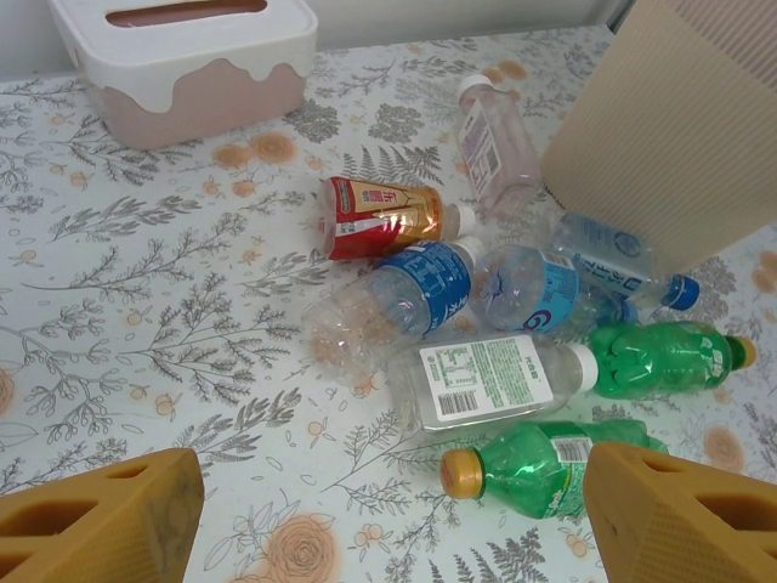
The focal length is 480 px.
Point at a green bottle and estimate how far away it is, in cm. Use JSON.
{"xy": [532, 467], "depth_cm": 30.0}
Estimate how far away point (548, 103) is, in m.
0.607
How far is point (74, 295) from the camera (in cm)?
33.3
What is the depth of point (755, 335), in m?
0.494
